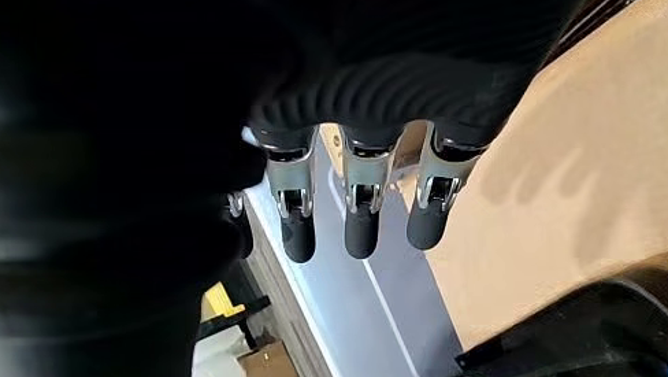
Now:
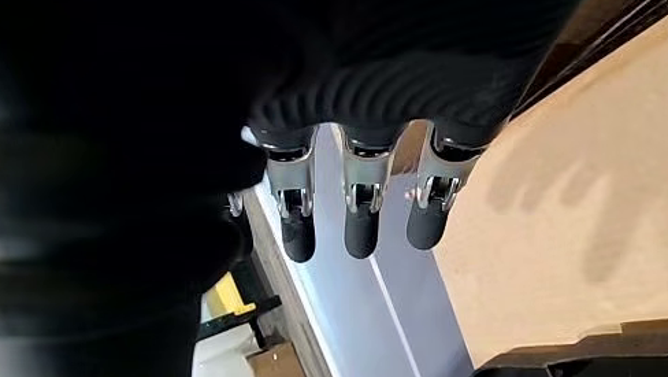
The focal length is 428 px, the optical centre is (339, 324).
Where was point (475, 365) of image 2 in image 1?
[465, 349]
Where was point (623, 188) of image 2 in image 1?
[588, 171]
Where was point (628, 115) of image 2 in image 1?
[590, 103]
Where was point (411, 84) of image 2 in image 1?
on the gripper
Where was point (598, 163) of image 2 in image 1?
[565, 149]
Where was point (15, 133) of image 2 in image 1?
on the gripper
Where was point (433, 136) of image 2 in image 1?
on the gripper
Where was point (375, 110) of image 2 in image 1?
on the gripper
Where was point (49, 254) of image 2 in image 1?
on the gripper
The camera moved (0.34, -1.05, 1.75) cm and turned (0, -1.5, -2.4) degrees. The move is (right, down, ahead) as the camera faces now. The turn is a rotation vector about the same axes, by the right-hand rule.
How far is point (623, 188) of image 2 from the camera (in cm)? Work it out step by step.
Match in image 1: (588, 171)
Lens distortion: small
Without the rotation = (588, 171) rotated by (0, 1.5, 2.4) degrees = (610, 180)
Shift in x = 610 − 623 = -13 px
Pixels from centre = 610 − 339 = 271 px
Depth = (focal length × move right − pixels from centre × move ahead) ÷ shift = (428 × 0.34 − 271 × 1.75) ÷ (-13) = (145.52 − 474.25) ÷ (-13) = -328.73 ÷ (-13) = 25.3 cm
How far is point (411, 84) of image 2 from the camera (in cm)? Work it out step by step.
Match in image 1: it moves with the camera, so can't triangulate
Depth by eye ≈ 7.1 cm
